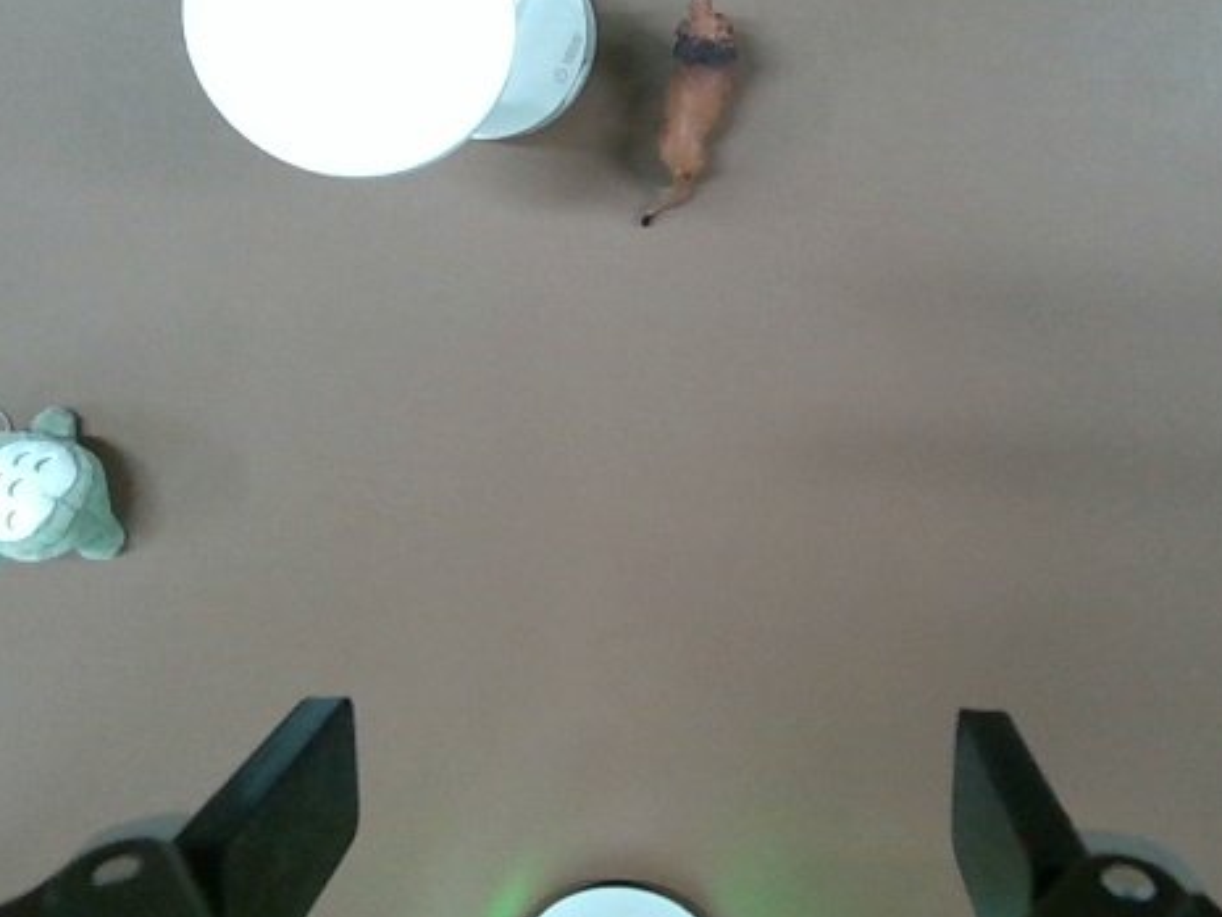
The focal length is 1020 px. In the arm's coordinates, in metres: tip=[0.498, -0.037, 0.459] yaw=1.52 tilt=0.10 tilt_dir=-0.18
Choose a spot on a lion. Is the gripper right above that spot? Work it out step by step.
Lion: at (697, 103)
Going straight down, the gripper lands at: (713, 344)
Offset right in the picture: about -0.005 m
Offset up in the picture: about 0.135 m
Picture right, in the arm's axes = (cos(yaw), sin(yaw)) = (cos(1.52), sin(1.52)) = (0.051, 0.999)
Picture up, in the arm's axes = (-sin(yaw), cos(yaw)) = (-0.999, 0.051)
Move = offset right * picture right + offset up * picture up = -0.005 * (0.051, 0.999) + 0.135 * (-0.999, 0.051) = (-0.135, 0.002) m
New position = tip + move = (0.498, -0.037) + (-0.135, 0.002) = (0.363, -0.035) m
Length of the move = sqrt((-0.135)^2 + 0.002^2) = 0.135 m
Lined up (within 0.02 m)? 0.135 >= 0.02, so no
